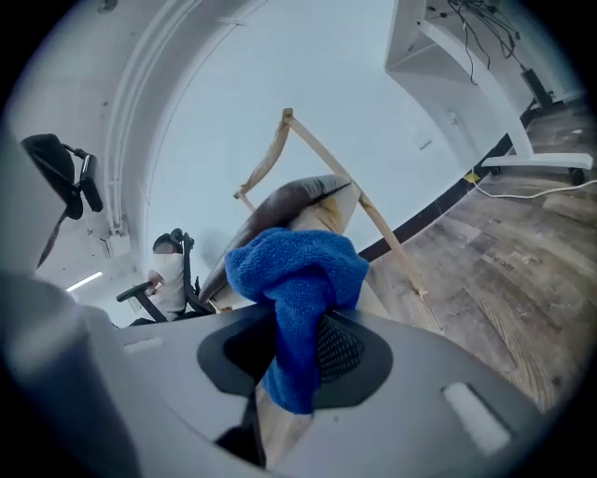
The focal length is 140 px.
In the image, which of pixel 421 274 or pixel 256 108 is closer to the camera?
pixel 421 274

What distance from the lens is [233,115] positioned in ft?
2.353

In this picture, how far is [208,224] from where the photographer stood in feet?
3.543

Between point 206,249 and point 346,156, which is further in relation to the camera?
point 206,249

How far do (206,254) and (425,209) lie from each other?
168.8 cm

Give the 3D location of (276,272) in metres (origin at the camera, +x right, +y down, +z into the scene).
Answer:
(-0.013, 0.021, 0.083)

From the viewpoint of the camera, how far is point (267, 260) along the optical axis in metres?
0.084

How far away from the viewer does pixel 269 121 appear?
674mm

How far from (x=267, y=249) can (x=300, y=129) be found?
39.1 centimetres

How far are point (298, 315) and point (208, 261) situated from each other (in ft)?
4.843

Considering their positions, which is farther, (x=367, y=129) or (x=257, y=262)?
(x=367, y=129)

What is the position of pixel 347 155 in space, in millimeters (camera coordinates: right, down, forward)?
(239, -401, 615)

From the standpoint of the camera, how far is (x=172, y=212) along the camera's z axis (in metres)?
1.234

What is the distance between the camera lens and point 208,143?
844 mm

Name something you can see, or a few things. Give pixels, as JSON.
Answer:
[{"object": "white cable", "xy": [509, 196]}]

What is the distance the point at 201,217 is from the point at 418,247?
5.024 feet

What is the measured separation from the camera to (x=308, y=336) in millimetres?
80

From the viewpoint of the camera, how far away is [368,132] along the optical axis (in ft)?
1.776
